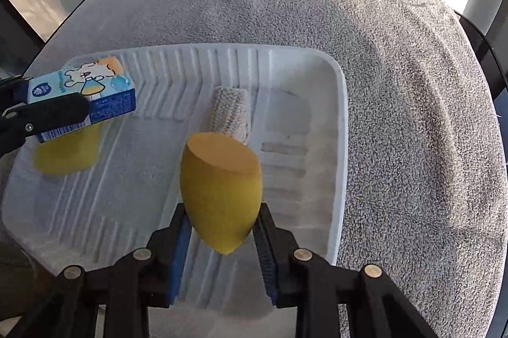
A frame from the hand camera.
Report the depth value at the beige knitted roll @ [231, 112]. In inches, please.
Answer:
6.3 in
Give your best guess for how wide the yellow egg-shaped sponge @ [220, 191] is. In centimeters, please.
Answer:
3.6 cm
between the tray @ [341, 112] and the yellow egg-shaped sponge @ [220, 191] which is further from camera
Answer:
the tray
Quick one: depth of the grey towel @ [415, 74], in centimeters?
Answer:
15.3 cm
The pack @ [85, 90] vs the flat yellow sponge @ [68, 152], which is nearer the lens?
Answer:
the pack
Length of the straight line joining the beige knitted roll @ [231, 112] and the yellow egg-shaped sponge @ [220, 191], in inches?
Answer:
3.1 in
